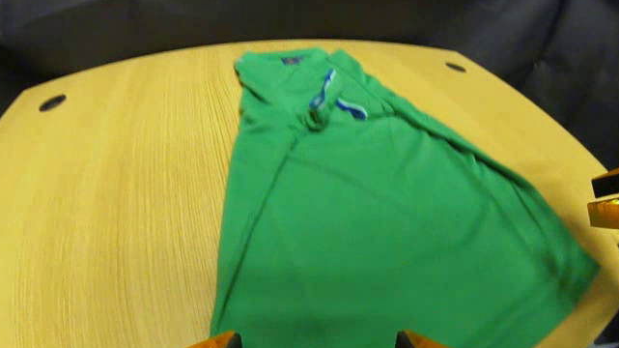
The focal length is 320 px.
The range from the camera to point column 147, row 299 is 17.5cm.
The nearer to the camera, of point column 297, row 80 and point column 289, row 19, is point column 297, row 80.
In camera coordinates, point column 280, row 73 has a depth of 44.7cm.
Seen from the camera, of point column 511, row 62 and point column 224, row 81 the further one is point column 511, row 62.
